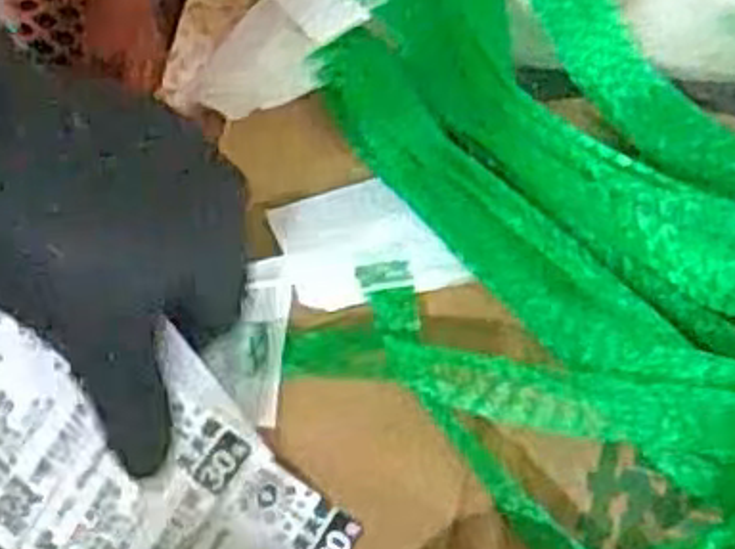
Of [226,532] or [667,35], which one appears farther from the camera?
[667,35]

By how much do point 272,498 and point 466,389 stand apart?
0.06 metres

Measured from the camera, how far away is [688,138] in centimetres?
37.3

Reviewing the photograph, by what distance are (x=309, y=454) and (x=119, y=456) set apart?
0.184ft

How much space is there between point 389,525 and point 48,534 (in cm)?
9.6

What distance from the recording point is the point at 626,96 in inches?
14.61

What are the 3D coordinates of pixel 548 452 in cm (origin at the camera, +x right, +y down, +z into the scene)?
(5.2, 5.1, 35.9)

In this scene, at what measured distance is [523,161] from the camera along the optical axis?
349 mm

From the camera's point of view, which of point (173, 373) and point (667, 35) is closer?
point (173, 373)

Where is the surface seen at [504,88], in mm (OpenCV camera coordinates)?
(39, -53, 347)

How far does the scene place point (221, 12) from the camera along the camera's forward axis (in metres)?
0.41

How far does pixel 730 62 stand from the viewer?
382 millimetres

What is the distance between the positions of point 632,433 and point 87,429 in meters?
0.15

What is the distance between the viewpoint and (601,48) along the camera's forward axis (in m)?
0.37

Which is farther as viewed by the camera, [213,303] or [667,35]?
[667,35]

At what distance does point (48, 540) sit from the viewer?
0.32 meters

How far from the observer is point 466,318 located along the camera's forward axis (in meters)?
0.37

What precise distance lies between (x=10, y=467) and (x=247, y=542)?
0.237 ft

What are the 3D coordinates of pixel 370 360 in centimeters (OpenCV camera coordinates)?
(0.1, 2.5, 35.1)

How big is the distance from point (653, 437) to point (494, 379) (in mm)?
45

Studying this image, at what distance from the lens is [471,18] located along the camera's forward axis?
353mm
